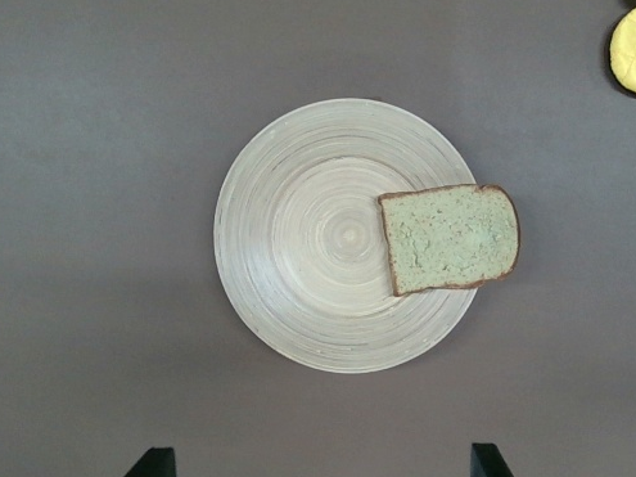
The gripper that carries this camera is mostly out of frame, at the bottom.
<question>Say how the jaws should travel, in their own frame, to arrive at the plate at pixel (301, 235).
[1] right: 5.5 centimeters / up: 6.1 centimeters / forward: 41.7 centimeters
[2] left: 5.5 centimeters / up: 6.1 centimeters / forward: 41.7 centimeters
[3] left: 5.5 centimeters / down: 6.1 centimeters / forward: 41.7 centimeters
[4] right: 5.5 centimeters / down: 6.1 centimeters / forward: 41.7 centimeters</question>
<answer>[2] left: 5.5 centimeters / up: 6.1 centimeters / forward: 41.7 centimeters</answer>
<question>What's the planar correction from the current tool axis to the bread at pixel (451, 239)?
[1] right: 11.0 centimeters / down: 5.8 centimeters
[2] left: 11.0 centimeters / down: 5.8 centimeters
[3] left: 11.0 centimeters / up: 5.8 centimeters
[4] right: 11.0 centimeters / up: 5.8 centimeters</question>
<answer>[4] right: 11.0 centimeters / up: 5.8 centimeters</answer>
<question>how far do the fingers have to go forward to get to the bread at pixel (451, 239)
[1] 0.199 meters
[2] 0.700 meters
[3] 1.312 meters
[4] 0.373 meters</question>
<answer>[4] 0.373 meters</answer>
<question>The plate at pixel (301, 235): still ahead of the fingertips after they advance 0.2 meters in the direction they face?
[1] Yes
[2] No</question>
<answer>[1] Yes</answer>
